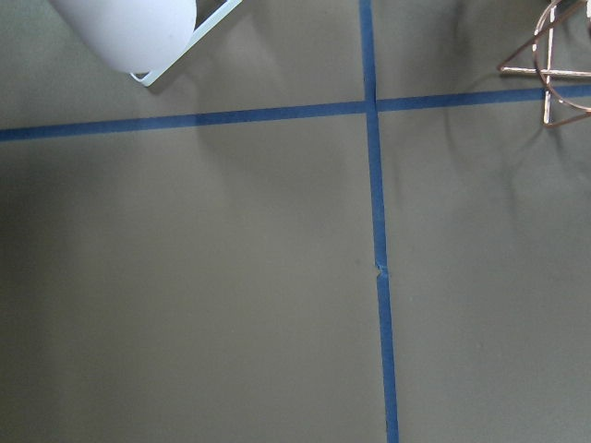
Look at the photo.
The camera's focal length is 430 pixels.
**Question:** Estimate the real-world distance between the point at (x=24, y=208) and the point at (x=317, y=371). I need it in cm. Round it.
**Answer:** 28

**Question:** I want to know how far the point at (x=24, y=208) is from the camera. I need it in cm. Round it.
**Answer:** 36

**Question:** What is the distance between the camera and the point at (x=317, y=371) in cm? Round it.
**Answer:** 36

**Question:** Distance, the point at (x=82, y=377) to the point at (x=512, y=141) in cm? Round it.
**Answer:** 41

**Question:** What depth does the camera see the point at (x=3, y=261) at in cm? Round it.
**Answer:** 36

**Question:** What distance separates the point at (x=512, y=141) from the camera in cm? Round it.
**Answer:** 35

**Question:** Depth of the point at (x=248, y=139) from the viewer in cm? Round it.
**Answer:** 36

